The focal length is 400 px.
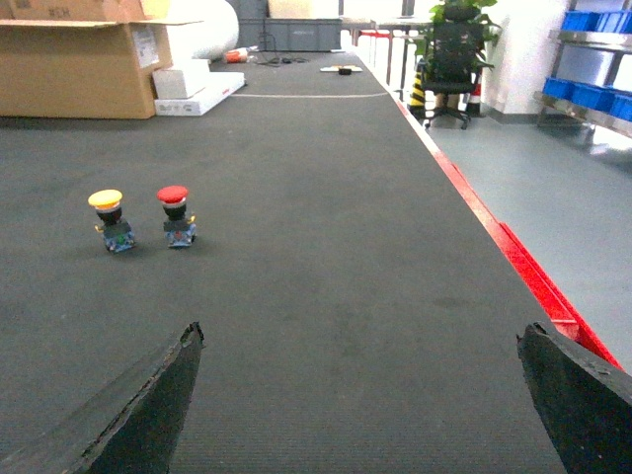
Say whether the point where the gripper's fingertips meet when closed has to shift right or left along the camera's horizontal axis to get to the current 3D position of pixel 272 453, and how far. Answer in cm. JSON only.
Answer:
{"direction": "left", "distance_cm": 4.8}

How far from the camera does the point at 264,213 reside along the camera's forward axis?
0.644 metres

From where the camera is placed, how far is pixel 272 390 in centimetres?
35.0

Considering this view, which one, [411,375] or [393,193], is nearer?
[411,375]

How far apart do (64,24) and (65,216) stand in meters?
0.645

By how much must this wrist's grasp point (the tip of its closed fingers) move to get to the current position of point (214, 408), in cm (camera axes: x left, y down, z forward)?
(10.0, 11.5, 23.3)

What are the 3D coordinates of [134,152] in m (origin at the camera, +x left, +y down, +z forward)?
(0.430, -0.214, 0.905)

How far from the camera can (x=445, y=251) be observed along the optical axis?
55.1 cm

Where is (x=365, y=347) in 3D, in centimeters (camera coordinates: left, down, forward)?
(-4.3, 10.1, 39.3)

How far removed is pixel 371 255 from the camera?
539 millimetres

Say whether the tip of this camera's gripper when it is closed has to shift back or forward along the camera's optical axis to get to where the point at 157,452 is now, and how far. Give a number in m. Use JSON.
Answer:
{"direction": "back", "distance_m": 0.022}

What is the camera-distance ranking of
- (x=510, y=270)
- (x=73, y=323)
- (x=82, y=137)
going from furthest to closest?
(x=82, y=137) → (x=510, y=270) → (x=73, y=323)

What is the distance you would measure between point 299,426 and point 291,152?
0.697m

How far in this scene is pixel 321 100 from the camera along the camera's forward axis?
1396mm

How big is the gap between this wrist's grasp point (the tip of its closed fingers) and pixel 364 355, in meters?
0.295

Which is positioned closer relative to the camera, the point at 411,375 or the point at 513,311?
the point at 411,375

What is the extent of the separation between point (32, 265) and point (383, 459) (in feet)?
1.608

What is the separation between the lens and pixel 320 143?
3.171 feet

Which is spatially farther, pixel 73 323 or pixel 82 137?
pixel 82 137

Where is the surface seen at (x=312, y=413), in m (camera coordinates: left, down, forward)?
(0.009, 0.141, 0.332)

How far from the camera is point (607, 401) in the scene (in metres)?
0.075

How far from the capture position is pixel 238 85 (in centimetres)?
154.9

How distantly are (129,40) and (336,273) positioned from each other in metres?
0.950

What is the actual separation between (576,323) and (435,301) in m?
0.148

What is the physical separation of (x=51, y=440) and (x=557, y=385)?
0.098m

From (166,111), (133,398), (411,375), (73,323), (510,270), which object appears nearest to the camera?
(133,398)

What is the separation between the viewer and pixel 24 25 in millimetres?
980
